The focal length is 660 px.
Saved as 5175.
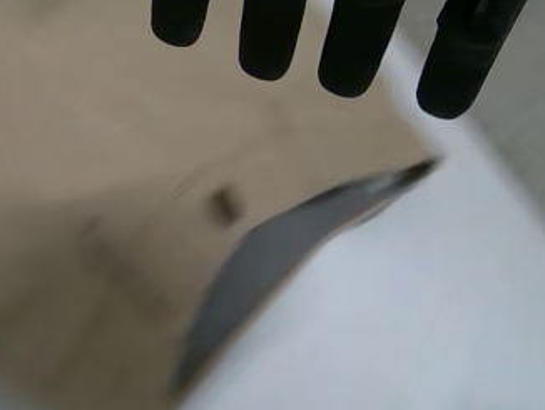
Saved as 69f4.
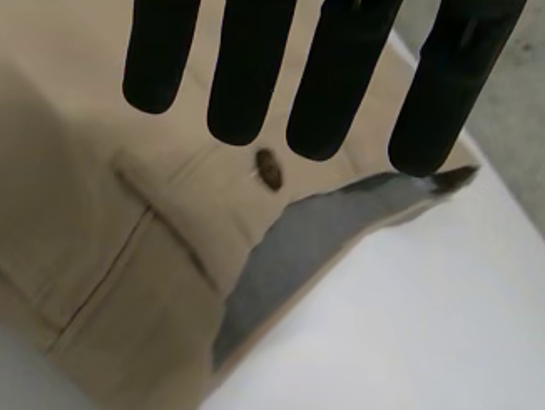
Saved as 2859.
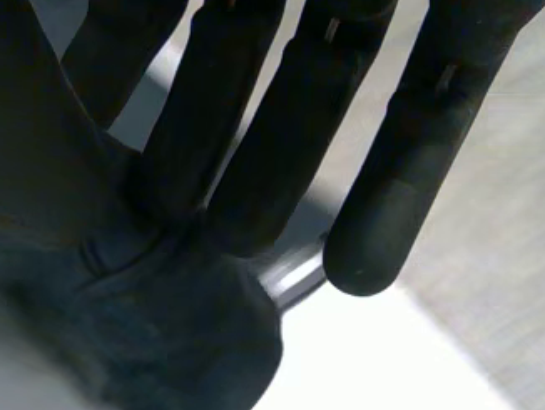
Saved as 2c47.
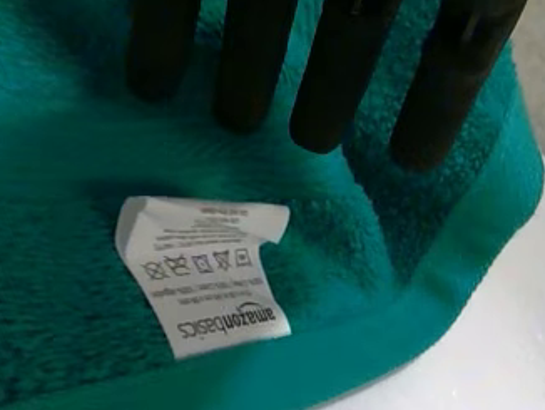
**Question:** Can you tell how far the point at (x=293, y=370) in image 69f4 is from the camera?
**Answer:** It's about 23.8 centimeters away.

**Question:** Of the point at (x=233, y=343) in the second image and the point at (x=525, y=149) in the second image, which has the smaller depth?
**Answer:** It's the point at (x=233, y=343) in the second image.

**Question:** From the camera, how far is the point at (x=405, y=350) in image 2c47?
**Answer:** I'd estimate 21.4 centimeters.

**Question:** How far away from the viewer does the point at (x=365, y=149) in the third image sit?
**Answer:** Somewhere near 62.7 centimeters.

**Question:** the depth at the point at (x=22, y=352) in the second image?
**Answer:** I'd estimate 15.8 centimeters.

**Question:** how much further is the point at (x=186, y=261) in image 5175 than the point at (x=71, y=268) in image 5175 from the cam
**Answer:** 4.5 centimeters, approximately.

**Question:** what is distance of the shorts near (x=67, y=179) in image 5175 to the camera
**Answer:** Approximately 27.8 centimeters.

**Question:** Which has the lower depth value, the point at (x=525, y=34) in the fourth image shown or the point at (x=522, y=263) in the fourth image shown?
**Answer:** The point at (x=522, y=263) in the fourth image shown is closer.

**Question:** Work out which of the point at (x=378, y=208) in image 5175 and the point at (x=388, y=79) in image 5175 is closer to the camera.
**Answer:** It's the point at (x=378, y=208) in image 5175.

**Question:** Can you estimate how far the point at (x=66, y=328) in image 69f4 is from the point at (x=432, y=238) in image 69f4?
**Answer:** About 28.8 centimeters.

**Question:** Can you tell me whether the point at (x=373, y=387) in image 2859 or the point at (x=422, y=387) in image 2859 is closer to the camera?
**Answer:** The point at (x=373, y=387) in image 2859 is closest.

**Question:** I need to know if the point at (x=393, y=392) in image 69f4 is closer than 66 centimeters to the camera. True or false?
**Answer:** true

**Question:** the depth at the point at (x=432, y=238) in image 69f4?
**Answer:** 41.5 centimeters, roughly.

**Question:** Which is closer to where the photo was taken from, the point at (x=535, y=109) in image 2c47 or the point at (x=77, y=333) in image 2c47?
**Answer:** Pretty sure it's the point at (x=77, y=333) in image 2c47.

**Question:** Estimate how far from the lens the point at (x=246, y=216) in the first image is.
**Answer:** Roughly 34.3 centimeters.

